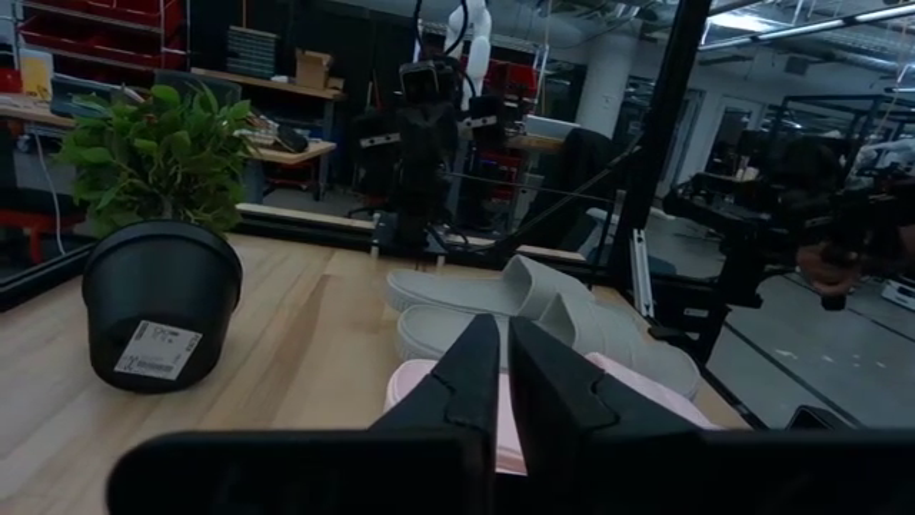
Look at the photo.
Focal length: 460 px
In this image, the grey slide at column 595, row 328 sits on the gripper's right.
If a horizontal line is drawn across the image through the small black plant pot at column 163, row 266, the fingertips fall below it.
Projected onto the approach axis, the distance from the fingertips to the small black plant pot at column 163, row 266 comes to 23.4 cm.
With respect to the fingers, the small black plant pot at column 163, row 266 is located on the left.
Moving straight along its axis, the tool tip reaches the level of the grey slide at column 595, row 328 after 23.8 cm.
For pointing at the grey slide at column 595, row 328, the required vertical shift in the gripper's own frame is down.
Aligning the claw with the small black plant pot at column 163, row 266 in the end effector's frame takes 24.0 cm left and 6.9 cm down.
